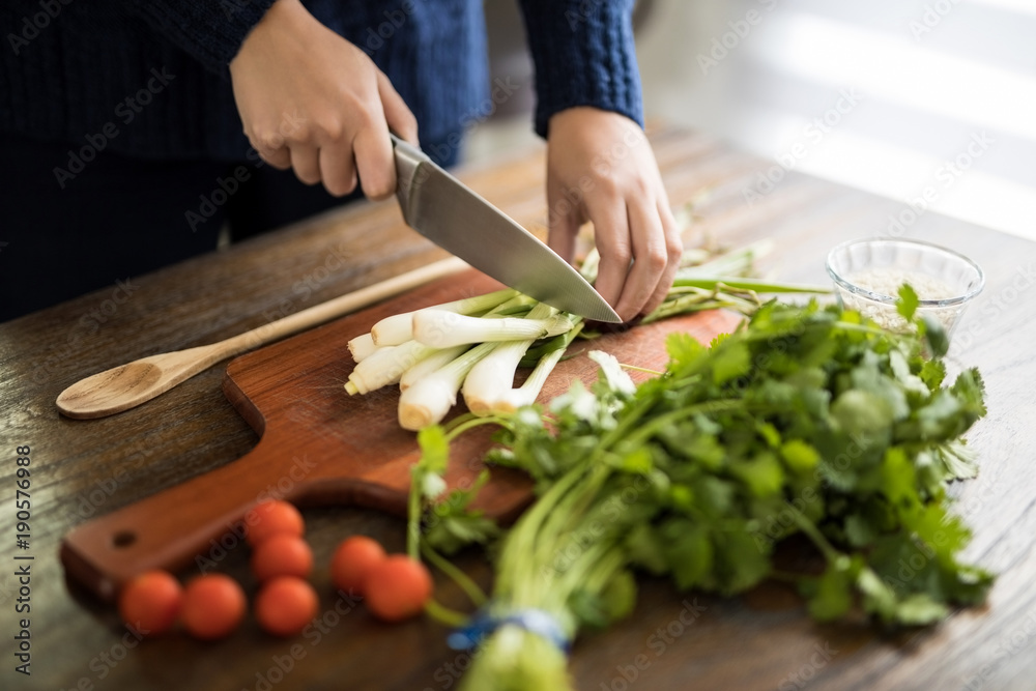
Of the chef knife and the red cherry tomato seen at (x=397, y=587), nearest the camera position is the red cherry tomato.
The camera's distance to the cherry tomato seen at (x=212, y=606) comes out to 57.2 cm.
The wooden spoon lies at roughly 74.7 cm from the camera.
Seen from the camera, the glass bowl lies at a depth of 80.3 cm.
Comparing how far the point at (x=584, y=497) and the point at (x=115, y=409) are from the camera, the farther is the point at (x=115, y=409).
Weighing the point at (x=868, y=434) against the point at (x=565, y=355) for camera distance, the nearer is the point at (x=868, y=434).
